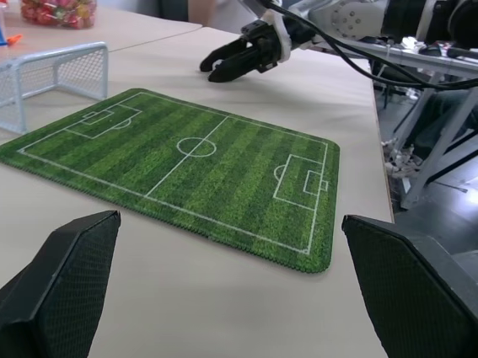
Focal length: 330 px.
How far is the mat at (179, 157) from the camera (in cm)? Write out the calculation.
Real size ~ 23.0 cm
Opposite edges: (66, 117), (335, 213)
Size in pixels = sqrt((335 - 66)**2 + (213 - 117)**2) = 286 px
Depth = focal length * real size / size in pixels = 330 * 23.0 / 286 = 26.5 cm
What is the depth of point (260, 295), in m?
0.17
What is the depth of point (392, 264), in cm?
7.6
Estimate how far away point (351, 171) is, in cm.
29.2
